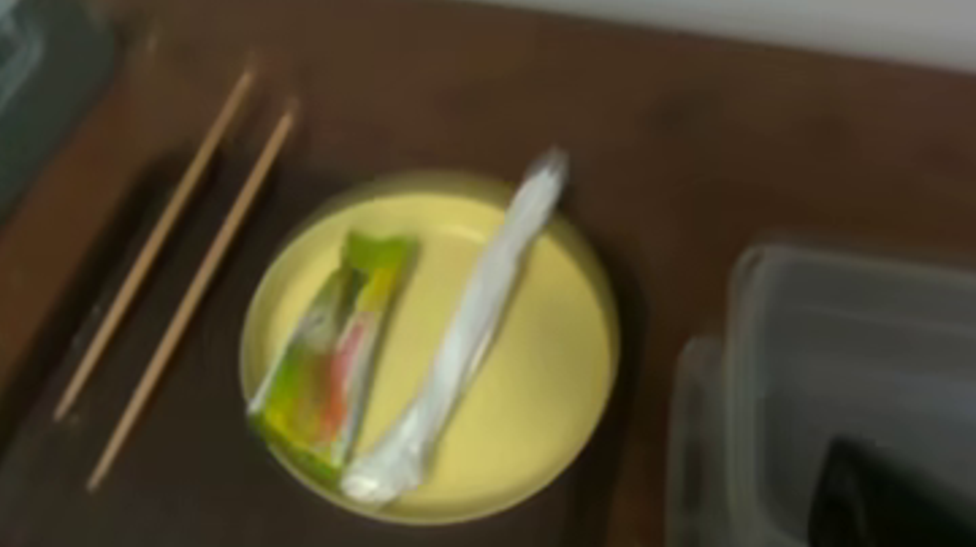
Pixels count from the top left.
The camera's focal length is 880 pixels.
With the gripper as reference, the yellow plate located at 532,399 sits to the right.
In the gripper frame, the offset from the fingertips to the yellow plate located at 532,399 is 81 mm to the right, 206 mm down and 284 mm forward.
